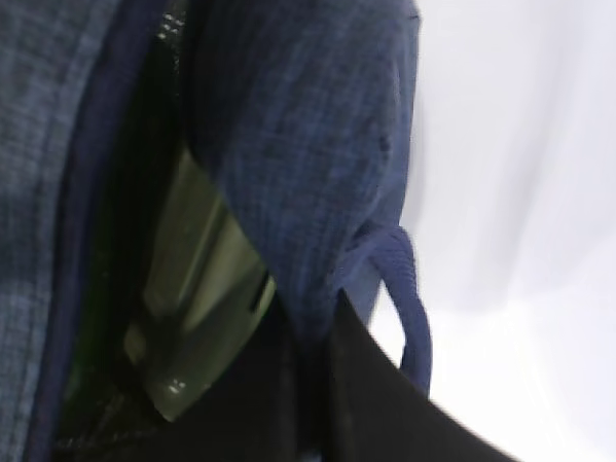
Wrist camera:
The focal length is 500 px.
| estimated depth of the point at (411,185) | 27 cm |
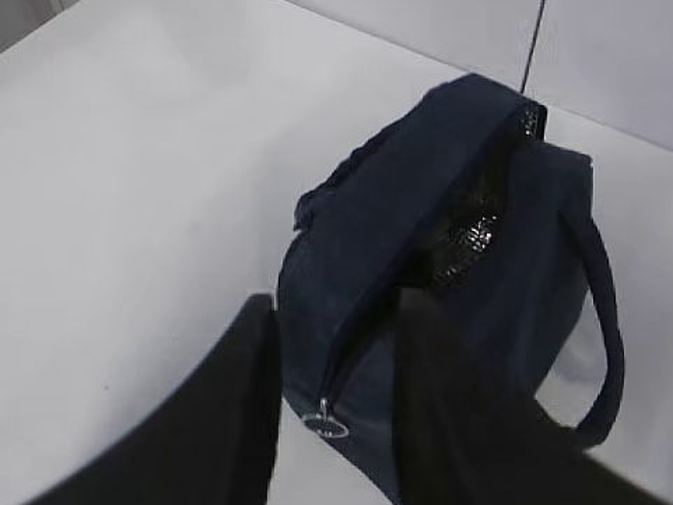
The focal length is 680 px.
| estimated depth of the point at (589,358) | 52 cm |
